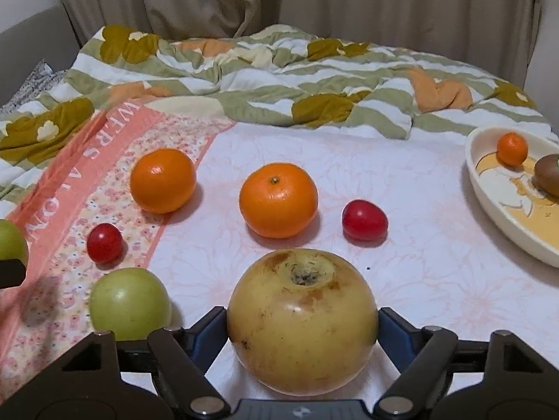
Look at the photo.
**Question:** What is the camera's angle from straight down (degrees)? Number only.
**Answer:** 45

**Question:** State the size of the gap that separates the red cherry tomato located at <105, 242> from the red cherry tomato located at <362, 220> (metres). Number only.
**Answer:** 0.17

